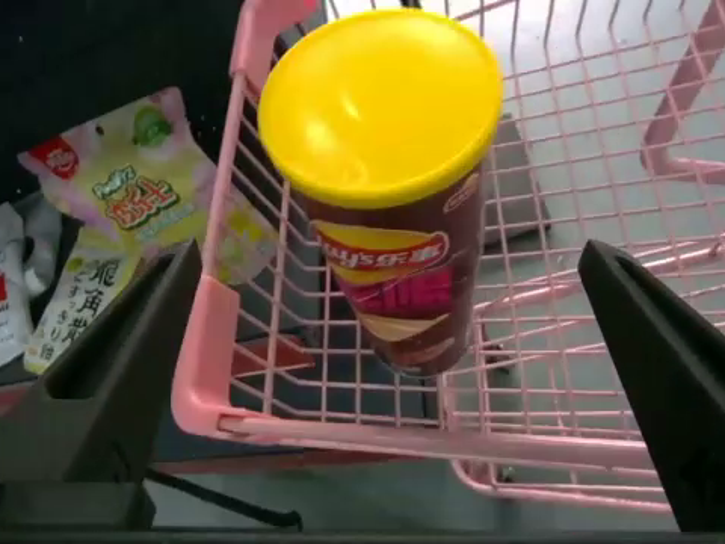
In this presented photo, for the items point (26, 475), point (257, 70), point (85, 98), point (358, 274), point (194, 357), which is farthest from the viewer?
point (85, 98)

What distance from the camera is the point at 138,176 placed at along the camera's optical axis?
1.369ft

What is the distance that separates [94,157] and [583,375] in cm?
78.2

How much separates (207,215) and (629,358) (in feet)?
1.310

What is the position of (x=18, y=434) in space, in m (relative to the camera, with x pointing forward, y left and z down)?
(0.067, 0.047, 0.022)

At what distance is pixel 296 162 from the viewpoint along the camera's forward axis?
0.137 metres

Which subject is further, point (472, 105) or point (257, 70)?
point (257, 70)

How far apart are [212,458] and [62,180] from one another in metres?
0.641

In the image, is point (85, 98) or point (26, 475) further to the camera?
point (85, 98)

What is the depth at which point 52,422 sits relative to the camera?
0.069m

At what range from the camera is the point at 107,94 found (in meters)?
0.578

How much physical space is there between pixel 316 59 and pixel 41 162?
15.45 inches

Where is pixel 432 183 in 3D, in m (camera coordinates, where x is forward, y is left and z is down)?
(0.131, -0.018, -0.023)

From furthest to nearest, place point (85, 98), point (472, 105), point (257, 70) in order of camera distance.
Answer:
point (85, 98) → point (257, 70) → point (472, 105)

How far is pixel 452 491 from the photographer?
0.821 m

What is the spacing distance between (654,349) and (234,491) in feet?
3.336

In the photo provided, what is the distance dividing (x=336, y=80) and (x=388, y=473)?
831 mm

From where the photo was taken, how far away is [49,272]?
0.651 meters

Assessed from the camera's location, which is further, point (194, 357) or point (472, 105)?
point (194, 357)

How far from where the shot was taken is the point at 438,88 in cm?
13.9

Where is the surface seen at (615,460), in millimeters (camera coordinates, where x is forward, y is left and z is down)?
(152, -76, 57)

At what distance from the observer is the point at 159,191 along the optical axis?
427 millimetres

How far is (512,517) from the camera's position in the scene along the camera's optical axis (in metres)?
0.778
